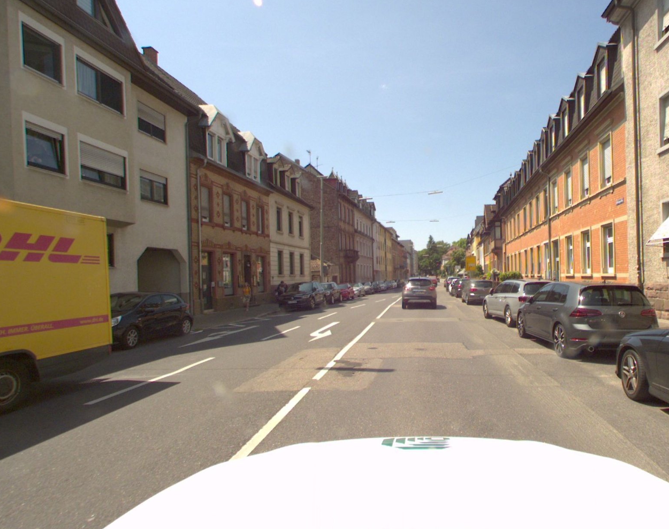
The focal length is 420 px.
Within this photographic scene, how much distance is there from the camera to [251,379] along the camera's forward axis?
6707mm

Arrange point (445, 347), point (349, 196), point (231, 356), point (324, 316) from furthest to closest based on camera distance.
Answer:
point (349, 196)
point (324, 316)
point (231, 356)
point (445, 347)

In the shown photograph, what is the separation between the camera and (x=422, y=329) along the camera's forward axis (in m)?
11.8

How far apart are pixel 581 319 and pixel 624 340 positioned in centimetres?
223

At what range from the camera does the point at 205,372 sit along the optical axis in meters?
7.63

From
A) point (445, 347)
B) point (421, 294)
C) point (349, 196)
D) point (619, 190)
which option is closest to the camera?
point (445, 347)

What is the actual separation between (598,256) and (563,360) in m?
11.1

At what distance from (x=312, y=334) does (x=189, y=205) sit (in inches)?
495

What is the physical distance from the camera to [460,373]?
20.7 ft

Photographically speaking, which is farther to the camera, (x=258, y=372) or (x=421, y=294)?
(x=421, y=294)

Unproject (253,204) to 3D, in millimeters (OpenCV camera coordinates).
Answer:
(-4946, -3822, 28632)

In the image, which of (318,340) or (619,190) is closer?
(318,340)

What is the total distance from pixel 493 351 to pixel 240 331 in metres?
9.23

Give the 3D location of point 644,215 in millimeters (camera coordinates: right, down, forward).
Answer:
(9696, -1532, 11633)

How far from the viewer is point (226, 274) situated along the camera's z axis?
83.1ft

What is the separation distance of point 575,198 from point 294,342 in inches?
599

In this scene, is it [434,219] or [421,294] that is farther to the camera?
[434,219]

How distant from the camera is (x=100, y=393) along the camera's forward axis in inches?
266

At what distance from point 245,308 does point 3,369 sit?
65.5ft

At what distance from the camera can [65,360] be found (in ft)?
22.3

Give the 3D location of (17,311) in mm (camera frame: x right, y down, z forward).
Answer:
(-3952, 606, 6182)

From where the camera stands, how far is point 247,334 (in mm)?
13446

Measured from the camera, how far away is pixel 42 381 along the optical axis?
21.5ft
